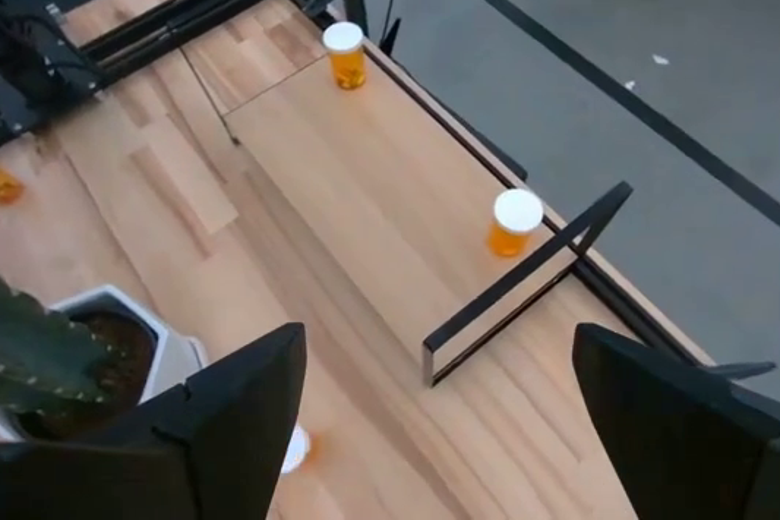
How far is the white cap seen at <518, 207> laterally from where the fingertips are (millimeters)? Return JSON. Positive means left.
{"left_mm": -99}
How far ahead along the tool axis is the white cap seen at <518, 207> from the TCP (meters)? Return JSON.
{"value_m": 0.331}
